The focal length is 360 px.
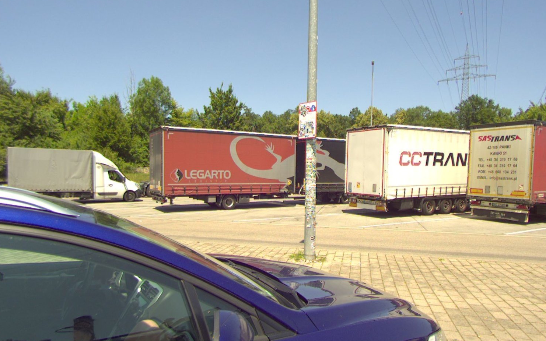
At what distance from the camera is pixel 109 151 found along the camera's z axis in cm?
3248

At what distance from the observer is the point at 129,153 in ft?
130

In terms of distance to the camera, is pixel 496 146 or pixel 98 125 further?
pixel 98 125

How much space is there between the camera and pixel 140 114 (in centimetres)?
4022

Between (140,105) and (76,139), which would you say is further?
(140,105)

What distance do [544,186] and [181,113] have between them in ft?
120

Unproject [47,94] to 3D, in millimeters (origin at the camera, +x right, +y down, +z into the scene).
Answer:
(-27599, -8967, 44027)

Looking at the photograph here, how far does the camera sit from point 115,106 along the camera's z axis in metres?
37.3

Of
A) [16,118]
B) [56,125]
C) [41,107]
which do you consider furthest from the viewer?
[56,125]

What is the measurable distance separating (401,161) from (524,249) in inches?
323

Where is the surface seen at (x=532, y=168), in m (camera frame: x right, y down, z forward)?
(10.30, -0.05, 14.76)

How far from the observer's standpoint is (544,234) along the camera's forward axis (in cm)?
1190

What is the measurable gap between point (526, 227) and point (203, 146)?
14030 mm

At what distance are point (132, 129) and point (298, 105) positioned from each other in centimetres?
4176

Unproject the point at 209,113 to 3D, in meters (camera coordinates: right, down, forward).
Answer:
(-7.65, -6.54, 43.66)

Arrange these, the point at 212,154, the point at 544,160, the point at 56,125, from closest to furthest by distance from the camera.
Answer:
the point at 544,160
the point at 212,154
the point at 56,125

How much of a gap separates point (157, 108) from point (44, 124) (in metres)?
11.7

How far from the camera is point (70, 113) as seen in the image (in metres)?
43.2

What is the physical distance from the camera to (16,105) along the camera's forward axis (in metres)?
36.6

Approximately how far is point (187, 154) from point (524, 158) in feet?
47.6

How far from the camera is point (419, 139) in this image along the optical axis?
1725 centimetres

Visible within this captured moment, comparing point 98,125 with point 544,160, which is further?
point 98,125

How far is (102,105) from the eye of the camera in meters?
37.0
